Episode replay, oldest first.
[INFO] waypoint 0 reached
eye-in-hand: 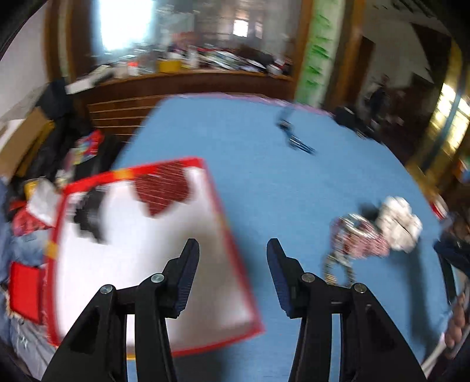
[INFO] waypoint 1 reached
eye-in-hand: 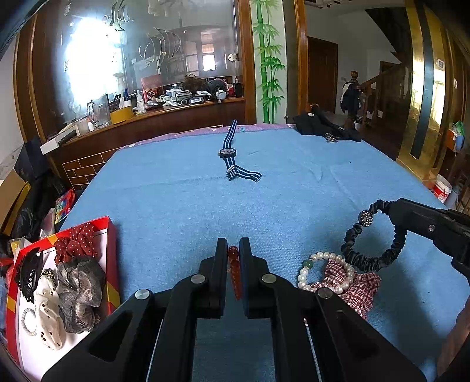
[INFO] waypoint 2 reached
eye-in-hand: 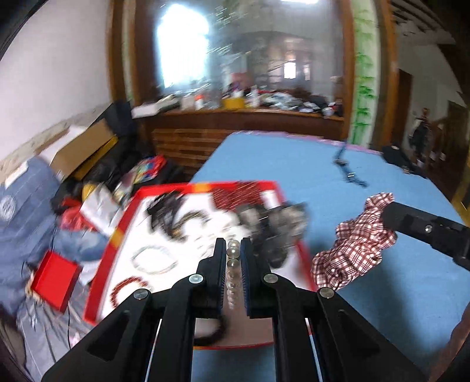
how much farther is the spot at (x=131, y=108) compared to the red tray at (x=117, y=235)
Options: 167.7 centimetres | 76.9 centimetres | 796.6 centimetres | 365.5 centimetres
76.9 centimetres
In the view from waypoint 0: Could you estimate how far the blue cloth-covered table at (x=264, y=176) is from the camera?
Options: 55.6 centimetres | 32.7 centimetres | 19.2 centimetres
32.7 centimetres
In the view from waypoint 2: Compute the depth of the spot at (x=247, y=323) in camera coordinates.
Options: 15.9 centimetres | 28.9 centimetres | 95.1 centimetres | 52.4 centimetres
15.9 centimetres
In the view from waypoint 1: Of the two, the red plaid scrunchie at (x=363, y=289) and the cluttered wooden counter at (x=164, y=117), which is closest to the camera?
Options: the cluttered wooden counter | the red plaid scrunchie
the red plaid scrunchie
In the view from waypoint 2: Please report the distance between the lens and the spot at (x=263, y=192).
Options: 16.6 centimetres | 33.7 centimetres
33.7 centimetres
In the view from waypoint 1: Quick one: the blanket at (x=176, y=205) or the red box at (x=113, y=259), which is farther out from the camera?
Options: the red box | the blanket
the blanket
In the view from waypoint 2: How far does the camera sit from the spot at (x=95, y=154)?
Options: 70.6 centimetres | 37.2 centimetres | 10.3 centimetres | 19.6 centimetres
70.6 centimetres
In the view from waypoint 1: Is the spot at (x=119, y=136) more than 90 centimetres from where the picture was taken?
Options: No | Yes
No
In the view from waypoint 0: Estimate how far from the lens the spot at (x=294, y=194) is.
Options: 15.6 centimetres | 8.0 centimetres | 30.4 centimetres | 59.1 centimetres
30.4 centimetres
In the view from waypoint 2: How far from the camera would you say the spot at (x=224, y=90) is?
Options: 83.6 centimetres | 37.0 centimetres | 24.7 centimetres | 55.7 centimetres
83.6 centimetres
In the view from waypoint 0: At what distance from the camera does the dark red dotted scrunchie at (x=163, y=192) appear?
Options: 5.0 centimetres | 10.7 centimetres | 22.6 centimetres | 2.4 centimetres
22.6 centimetres
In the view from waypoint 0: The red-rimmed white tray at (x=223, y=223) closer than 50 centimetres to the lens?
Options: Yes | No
Yes
